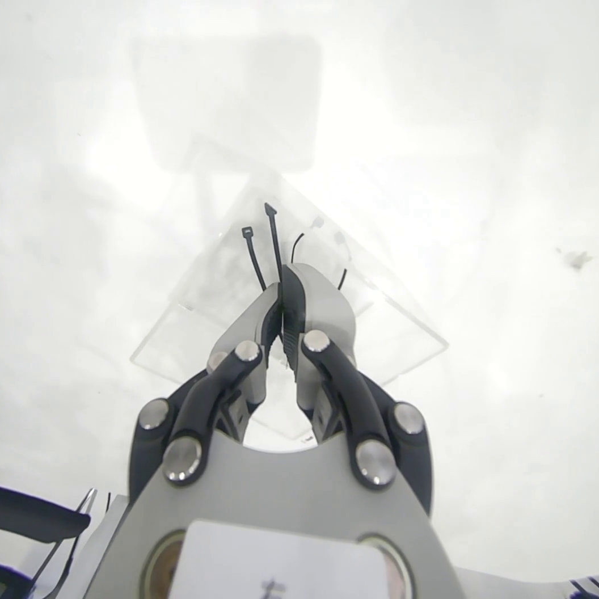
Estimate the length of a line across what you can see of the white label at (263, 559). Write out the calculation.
Real span ≈ 3.6 cm
Endpoints: (179, 559), (383, 559)
Span in pixels = 383 − 179 = 204 px
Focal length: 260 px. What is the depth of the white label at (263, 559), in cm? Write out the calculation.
Distance = focal length × real span / span in pixels = 260 × 3.6 / 204 = 4.6 cm
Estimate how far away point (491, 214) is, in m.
0.11
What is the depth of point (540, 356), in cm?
15.2
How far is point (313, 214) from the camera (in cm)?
11.5
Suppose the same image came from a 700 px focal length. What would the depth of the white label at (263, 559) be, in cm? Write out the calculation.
Distance = focal length × real span / span in pixels = 700 × 3.6 / 204 = 12.4 cm
